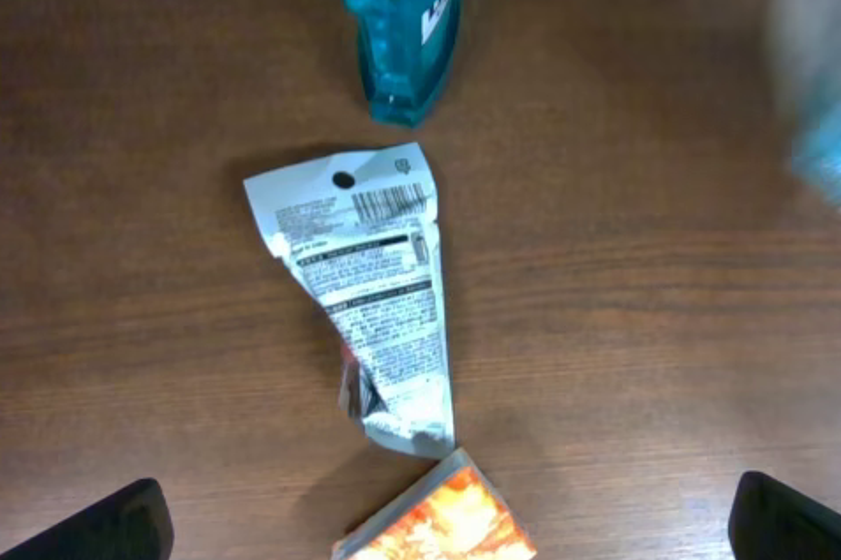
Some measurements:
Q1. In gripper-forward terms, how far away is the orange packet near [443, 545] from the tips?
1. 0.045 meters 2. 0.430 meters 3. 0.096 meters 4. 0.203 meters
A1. 3.

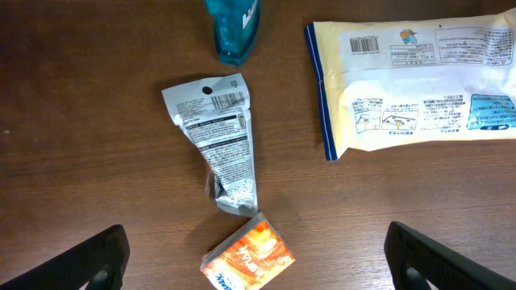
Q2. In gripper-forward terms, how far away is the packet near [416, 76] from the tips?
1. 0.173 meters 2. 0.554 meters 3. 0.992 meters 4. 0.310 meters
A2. 1.

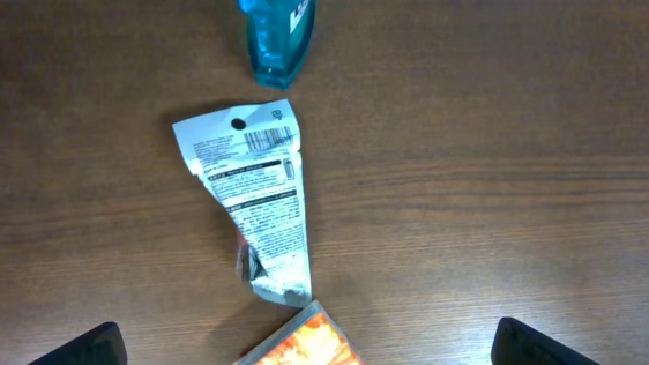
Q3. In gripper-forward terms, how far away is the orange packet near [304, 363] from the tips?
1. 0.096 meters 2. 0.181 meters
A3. 1.

